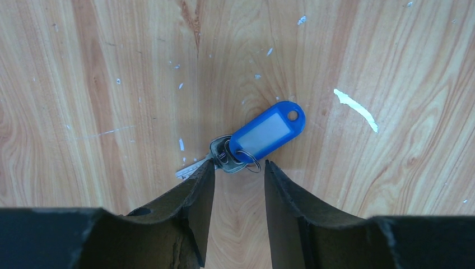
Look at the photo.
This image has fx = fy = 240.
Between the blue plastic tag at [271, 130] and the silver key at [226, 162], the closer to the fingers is the silver key.
